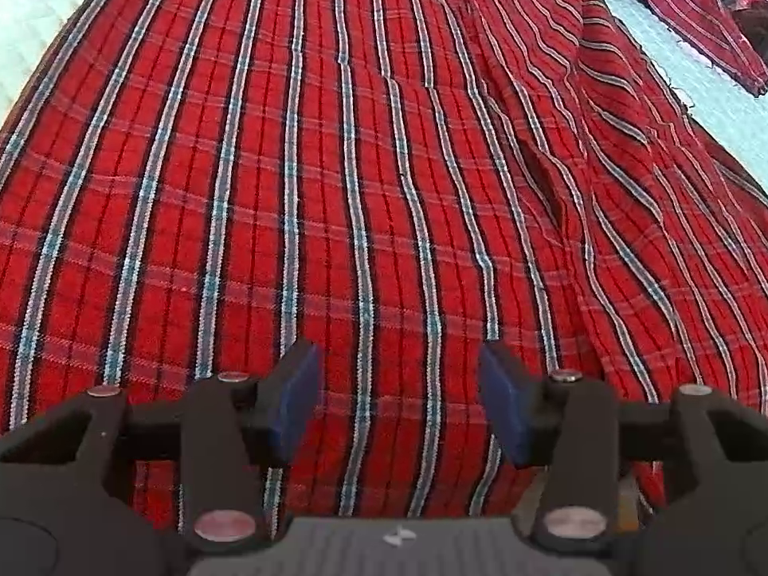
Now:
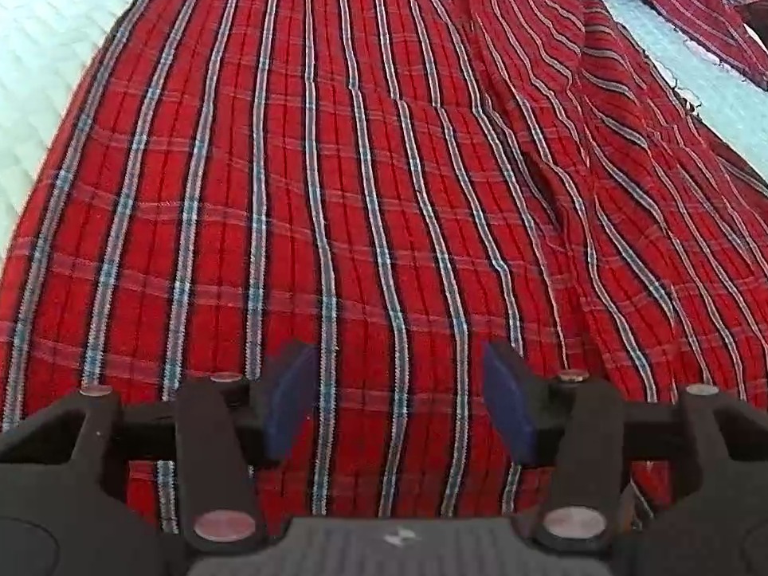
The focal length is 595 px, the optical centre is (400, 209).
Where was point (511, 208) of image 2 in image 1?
[501, 200]
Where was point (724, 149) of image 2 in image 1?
[719, 151]
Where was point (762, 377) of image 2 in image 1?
[755, 387]
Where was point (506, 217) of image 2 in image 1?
[495, 209]
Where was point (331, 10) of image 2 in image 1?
out of view
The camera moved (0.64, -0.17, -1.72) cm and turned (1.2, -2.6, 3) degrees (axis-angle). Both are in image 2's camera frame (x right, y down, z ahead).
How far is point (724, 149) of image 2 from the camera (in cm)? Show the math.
In image 1: (719, 151)
Lens distortion: too large to triangulate
Depth by eye ≈ 41.0 cm
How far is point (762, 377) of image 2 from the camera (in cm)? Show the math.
In image 1: (755, 387)
Lens distortion: too large to triangulate
Depth by eye ≈ 25.2 cm
